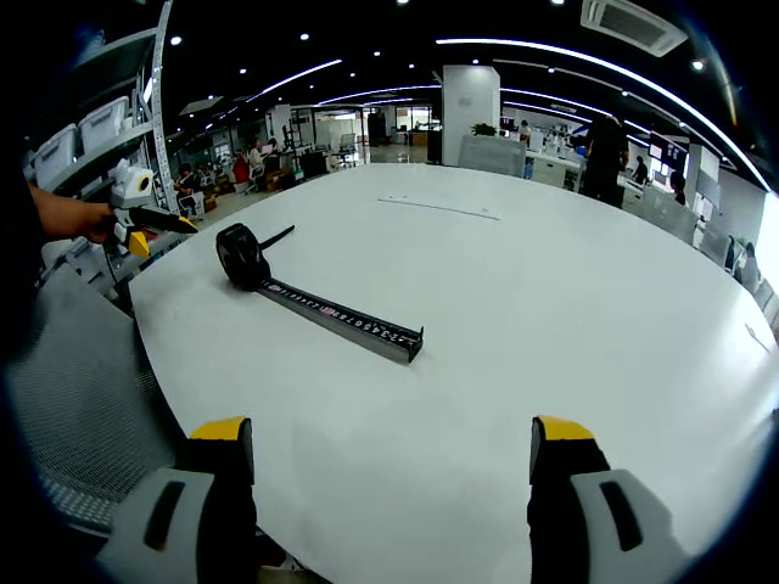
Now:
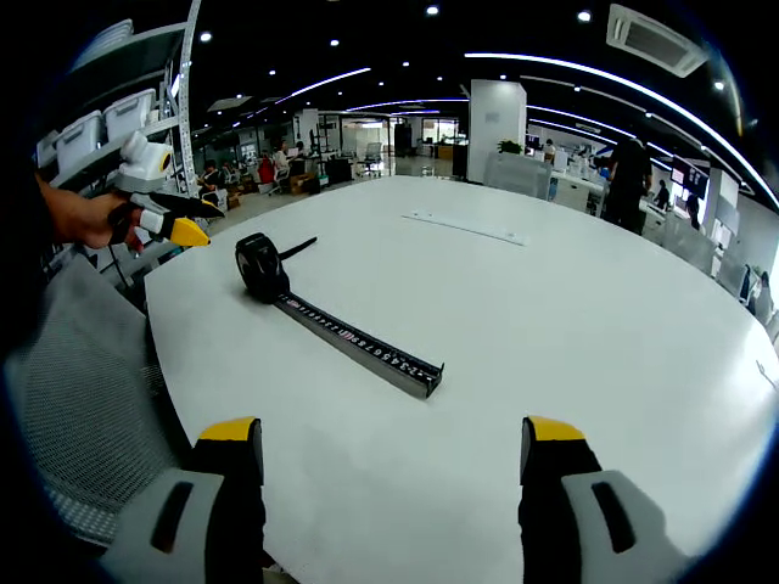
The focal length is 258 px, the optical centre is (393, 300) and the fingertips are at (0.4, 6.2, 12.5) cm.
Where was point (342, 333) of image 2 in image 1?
[323, 310]
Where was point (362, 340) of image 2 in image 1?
[342, 313]
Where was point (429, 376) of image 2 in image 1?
[410, 340]
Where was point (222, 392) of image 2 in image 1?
[213, 381]
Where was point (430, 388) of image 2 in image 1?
[412, 352]
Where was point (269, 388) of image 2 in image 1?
[257, 374]
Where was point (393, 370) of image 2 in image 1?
[374, 338]
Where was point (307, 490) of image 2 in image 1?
[299, 480]
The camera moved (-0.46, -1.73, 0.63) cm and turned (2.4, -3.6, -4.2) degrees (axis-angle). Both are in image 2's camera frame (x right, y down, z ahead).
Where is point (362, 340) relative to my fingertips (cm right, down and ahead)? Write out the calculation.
Match in image 1: (342, 313)
Lens distortion: small
Corrected for the turn = (342, 313) rotated by (-2.4, 3.6, 4.2) degrees = (357, 321)
Parallax in y = 321 - 340 = -19 px
Pixels from centre = 321 - 300 = 21 px
Depth = (focal length × move down - pixels from centre × move ahead) / parallax = (258 × (-1.73) - 21 × 0.63) / (-19) = (-446.34 - 13.23) / (-19) = -459.57 / (-19) = 24.2 cm
Right of the camera = (x - centre x) × depth / focal length = (362 - 393) × 24.2 / 258 = -2.9 cm
Down from the camera = (y - centre y) × depth / focal length = (340 - 300) × 24.2 / 258 = 3.8 cm
Offset = (right, down, depth) - fingertips = (-2.9, 3.8, 24.2) - (0.4, 6.2, 12.5) = (-3.3, -2.4, 11.7) cm
Between the fingers? no
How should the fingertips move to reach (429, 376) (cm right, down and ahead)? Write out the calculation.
Match in image 1: (410, 340)
Lens distortion: too large to triangulate
Depth by eye ≈ 20.7 cm
Right of the camera ≈ 3.0 cm
Down from the camera ≈ 6.3 cm
Offset = (right, down, depth) - fingertips = (3.0, 6.3, 20.7) - (0.4, 6.2, 12.5) = (2.6, 0.1, 8.2) cm
Between the fingers? no
